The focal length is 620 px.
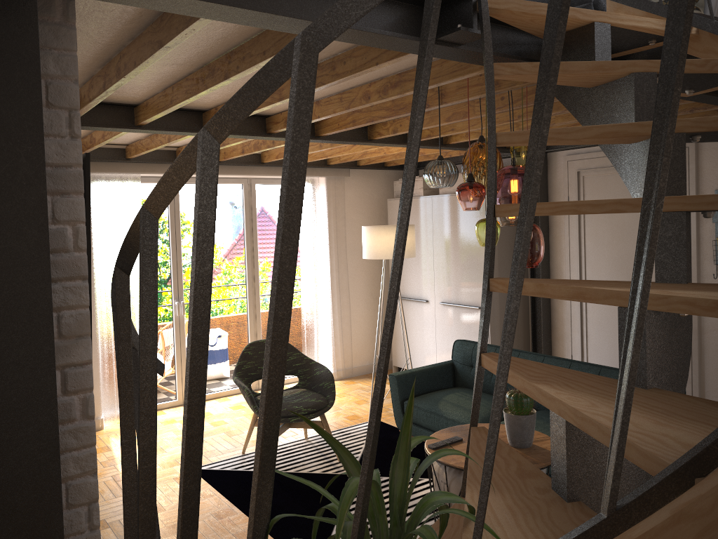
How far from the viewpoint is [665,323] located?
1506 mm

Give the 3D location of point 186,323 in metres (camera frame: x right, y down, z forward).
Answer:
(-1.71, 0.80, 6.17)

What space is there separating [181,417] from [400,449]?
5.06 metres

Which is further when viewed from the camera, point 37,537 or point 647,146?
point 647,146

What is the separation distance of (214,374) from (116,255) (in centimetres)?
165

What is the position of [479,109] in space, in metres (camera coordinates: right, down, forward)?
(0.74, -0.82, 3.82)

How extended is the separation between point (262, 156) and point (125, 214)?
1442 mm

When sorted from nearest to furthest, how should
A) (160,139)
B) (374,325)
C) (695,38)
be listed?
(695,38) → (160,139) → (374,325)

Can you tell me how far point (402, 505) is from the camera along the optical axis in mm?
1212

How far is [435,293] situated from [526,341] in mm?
1026

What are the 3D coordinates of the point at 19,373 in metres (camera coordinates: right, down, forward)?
(-0.76, 0.29, 1.39)

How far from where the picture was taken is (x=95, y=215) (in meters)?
5.43

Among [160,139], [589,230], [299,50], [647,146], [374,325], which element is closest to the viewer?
[299,50]

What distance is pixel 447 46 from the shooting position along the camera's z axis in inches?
84.6

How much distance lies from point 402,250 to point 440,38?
4.33 ft

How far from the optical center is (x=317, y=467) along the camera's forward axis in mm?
4466

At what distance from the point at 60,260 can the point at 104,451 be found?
3.97 meters

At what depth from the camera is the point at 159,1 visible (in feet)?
5.33

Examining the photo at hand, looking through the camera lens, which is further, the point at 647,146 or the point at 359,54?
the point at 359,54

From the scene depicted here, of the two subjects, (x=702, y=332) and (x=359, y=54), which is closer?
(x=359, y=54)

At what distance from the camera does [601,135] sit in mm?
1867

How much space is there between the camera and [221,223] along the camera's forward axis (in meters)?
6.37

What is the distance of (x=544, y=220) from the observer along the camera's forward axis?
591cm
